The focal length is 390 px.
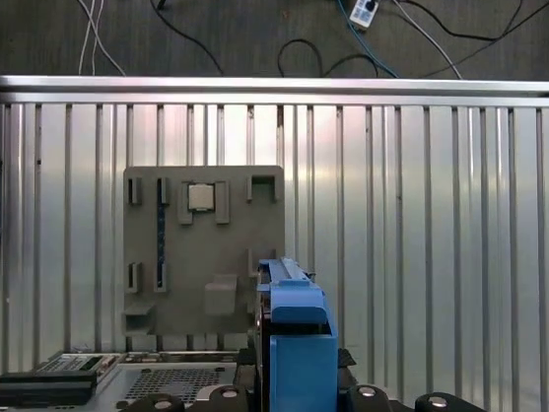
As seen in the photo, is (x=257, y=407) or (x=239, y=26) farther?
(x=239, y=26)

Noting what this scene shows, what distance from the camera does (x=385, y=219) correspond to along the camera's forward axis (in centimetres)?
53.1

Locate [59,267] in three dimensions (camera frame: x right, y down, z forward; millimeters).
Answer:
(-281, 81, 500)

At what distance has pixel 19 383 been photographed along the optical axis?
35.6cm

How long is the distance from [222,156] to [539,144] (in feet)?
1.445

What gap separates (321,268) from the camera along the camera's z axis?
0.521m

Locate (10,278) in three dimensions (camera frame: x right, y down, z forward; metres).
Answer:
(-0.345, 0.095, 0.496)

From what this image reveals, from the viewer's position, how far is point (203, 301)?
500 millimetres

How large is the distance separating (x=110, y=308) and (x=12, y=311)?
0.128 metres

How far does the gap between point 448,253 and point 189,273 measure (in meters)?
0.348

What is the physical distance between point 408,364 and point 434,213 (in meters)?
0.206

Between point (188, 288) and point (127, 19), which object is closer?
point (188, 288)

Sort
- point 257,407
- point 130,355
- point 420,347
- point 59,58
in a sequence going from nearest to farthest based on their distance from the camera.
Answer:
point 257,407, point 130,355, point 420,347, point 59,58

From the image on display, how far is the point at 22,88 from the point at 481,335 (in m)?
0.701

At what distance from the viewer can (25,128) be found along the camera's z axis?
0.506 m

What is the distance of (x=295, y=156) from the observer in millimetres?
530

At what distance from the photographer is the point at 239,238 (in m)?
0.506

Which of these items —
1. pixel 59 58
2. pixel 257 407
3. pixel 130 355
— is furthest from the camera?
pixel 59 58

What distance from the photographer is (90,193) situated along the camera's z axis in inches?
19.97

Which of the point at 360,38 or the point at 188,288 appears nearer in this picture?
the point at 188,288

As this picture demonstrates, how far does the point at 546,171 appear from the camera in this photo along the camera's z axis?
1.793 ft

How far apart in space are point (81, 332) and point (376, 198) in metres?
0.428

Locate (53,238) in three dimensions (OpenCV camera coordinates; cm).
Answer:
(-28.9, 4.2, 50.2)
